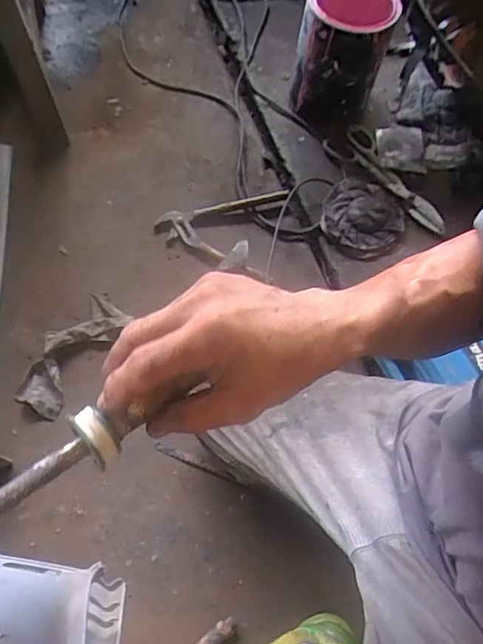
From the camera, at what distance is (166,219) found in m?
0.962

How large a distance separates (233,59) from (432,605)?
42.52 inches

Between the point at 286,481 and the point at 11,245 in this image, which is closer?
the point at 286,481

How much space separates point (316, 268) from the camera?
91.9 cm

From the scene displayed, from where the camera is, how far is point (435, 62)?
36.66 inches

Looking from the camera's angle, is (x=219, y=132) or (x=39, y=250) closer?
(x=39, y=250)

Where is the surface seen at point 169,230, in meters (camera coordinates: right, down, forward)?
(-0.128, -0.160, 0.949)

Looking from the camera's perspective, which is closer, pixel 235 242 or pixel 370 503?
pixel 370 503

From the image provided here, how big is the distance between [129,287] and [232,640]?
571 mm

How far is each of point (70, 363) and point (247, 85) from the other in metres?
0.683

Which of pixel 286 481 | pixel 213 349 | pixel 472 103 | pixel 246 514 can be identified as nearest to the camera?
pixel 213 349

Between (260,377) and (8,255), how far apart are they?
0.779m

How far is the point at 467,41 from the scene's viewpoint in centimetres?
103.0

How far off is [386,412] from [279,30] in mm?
911

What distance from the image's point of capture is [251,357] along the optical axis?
268mm

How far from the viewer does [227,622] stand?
0.674m

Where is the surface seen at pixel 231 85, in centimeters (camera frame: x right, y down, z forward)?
(-2.3, -48.0, 113.2)

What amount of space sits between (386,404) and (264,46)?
86.0cm

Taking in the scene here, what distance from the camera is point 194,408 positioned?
284 millimetres

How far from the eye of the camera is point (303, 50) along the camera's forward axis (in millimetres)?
1027

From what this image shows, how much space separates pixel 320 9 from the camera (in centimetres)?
88.6

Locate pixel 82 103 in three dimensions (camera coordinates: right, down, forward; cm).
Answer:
(-31.1, -42.2, 105.5)

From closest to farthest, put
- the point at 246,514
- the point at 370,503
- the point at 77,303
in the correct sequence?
the point at 370,503 → the point at 246,514 → the point at 77,303
